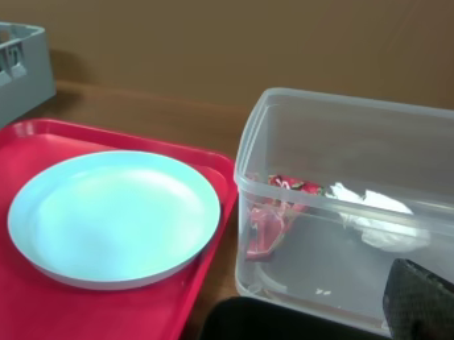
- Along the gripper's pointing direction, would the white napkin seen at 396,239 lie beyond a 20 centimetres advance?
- Nope
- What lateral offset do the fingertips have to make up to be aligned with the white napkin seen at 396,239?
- Right: 13.0 centimetres
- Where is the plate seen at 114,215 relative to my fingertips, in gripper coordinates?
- Left: 6.2 centimetres / down: 17.2 centimetres / forward: 25.1 centimetres
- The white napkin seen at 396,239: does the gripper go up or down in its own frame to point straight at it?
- Down
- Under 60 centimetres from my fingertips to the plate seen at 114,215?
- Yep
